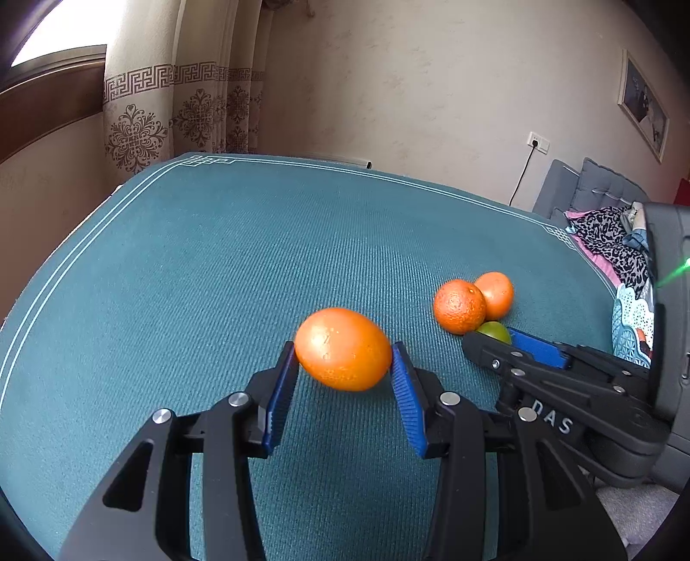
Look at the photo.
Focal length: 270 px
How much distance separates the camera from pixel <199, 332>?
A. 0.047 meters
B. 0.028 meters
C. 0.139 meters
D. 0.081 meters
C. 0.139 meters
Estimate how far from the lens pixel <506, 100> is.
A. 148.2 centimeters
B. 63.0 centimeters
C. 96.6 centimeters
C. 96.6 centimeters
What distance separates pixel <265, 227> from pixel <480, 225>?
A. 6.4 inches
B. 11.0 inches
B. 11.0 inches
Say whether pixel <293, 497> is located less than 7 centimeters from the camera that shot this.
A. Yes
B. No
B. No
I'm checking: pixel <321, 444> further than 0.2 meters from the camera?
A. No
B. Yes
A. No
